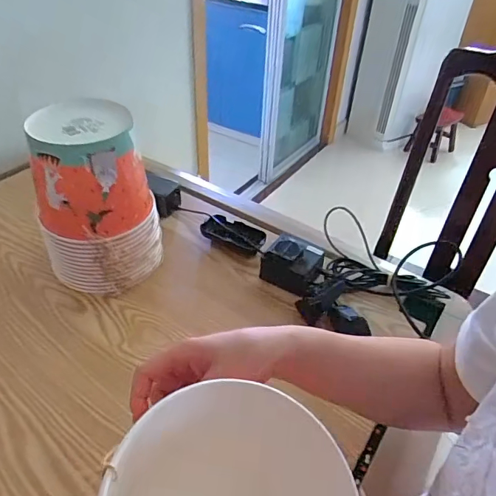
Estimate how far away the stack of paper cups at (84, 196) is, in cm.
60.4
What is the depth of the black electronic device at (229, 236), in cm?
71.0
